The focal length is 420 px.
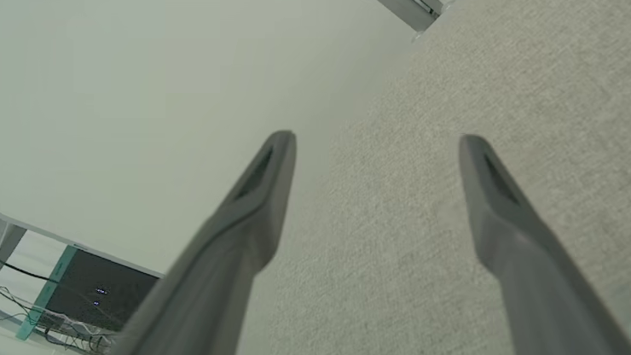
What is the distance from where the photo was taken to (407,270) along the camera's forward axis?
0.757 feet

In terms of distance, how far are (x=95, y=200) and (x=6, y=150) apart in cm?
20.2

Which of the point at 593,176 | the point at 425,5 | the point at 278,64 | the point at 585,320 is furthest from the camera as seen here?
the point at 278,64

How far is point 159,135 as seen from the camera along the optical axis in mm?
896

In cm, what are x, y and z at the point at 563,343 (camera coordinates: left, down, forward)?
(-3.7, 2.5, 6.0)

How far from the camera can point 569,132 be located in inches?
6.85

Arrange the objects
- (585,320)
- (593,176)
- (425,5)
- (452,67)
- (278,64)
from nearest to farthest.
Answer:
(585,320) → (593,176) → (452,67) → (425,5) → (278,64)

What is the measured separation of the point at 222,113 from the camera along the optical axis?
33.09 inches

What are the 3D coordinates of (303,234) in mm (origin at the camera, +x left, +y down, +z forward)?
(9, 47, 374)

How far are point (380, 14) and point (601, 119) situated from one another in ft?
1.82

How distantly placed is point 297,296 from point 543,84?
8.93 inches

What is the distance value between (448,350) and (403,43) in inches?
23.30

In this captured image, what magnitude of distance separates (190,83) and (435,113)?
0.62 meters

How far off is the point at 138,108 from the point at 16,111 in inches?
9.61

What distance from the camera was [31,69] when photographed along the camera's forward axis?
812 millimetres

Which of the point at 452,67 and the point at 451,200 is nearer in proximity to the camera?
the point at 451,200

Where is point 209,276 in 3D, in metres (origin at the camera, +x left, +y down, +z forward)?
(0.017, 0.016, 0.074)

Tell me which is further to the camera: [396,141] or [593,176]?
[396,141]

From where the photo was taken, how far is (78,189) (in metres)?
1.04

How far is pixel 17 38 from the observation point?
768 mm

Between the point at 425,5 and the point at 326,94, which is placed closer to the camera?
the point at 425,5

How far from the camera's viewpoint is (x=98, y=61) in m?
0.78

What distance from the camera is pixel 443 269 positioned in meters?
0.21
